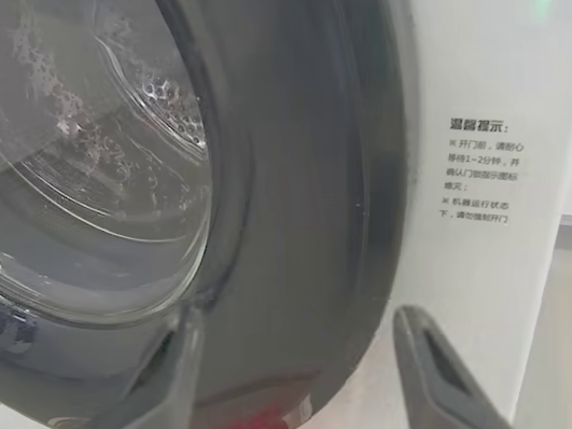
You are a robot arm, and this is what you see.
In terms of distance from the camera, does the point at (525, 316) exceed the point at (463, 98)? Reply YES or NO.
YES
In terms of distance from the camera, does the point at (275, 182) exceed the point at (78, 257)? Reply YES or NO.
NO
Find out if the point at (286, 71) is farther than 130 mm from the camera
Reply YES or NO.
YES
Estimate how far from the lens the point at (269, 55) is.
That's 179 mm.
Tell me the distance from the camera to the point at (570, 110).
Roughly 191 mm.
